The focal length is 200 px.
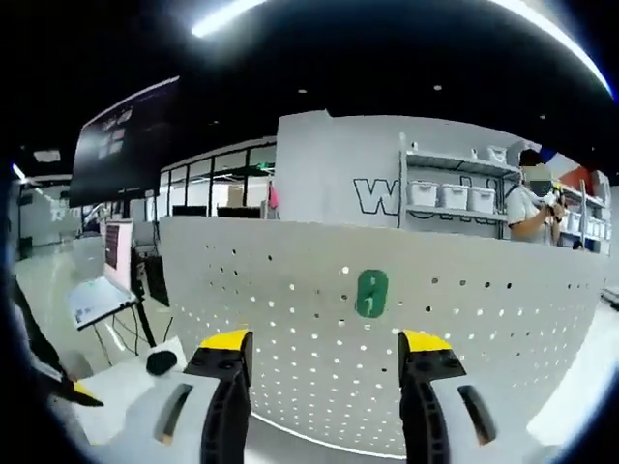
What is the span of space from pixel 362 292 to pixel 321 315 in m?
0.048

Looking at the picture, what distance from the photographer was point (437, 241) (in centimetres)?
14.3

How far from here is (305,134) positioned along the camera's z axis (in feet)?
8.577

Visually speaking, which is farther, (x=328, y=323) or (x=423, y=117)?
(x=423, y=117)

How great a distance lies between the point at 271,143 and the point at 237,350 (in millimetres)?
3971

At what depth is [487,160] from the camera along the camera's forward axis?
1587 mm

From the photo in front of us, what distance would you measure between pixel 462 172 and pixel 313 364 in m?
2.816

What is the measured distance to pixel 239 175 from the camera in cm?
382.5

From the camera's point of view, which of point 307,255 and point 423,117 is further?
point 423,117

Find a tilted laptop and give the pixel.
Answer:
[97,300]

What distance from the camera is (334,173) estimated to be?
2.640m

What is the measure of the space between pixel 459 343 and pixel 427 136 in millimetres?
2817

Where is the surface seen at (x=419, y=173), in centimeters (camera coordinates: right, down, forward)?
(121.7, -80.4, 226.8)

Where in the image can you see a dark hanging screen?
(126, 140)

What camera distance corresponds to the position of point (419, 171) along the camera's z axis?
2.265 meters

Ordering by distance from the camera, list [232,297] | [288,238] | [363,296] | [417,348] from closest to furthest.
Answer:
[417,348]
[363,296]
[288,238]
[232,297]

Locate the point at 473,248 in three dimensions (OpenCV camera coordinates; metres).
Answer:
(0.122, 0.009, 0.132)

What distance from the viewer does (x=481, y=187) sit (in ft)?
6.724

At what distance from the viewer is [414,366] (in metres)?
0.062

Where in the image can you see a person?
[532,208]
